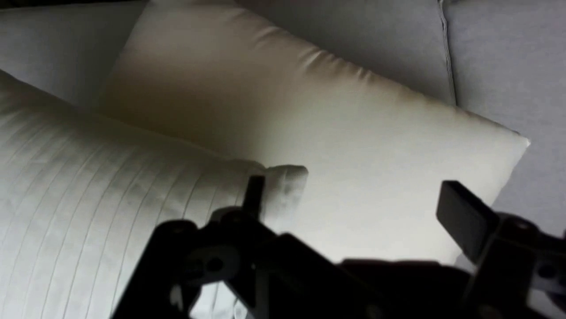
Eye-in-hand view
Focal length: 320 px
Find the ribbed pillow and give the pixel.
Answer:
(101, 199)
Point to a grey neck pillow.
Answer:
I don't see any grey neck pillow in this image.
